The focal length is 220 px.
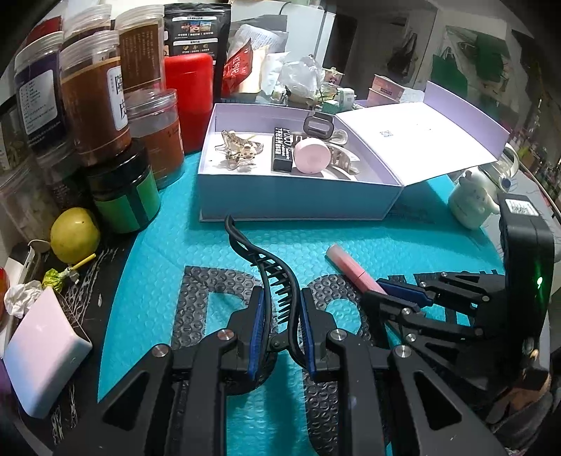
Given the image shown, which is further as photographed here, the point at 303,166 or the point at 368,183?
the point at 303,166

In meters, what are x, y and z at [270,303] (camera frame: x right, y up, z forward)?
(-0.005, -0.036, 0.113)

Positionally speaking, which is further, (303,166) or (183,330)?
(303,166)

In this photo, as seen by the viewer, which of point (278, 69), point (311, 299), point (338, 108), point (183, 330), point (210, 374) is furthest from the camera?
point (338, 108)

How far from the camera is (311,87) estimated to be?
1.297 ft

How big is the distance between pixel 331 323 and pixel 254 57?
0.522 metres

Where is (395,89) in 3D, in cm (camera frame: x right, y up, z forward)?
(27.6, 34.9, 36.4)

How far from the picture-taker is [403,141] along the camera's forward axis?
0.257 meters

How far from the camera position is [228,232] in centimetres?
13.9

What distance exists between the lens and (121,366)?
107mm

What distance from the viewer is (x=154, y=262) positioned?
0.558ft

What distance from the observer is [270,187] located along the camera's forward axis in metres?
0.191

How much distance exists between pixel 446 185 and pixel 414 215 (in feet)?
0.893

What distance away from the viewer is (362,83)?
2.353m

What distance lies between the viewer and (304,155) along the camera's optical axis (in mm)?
265

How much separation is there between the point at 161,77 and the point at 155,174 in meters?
0.117

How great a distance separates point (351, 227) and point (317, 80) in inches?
17.28
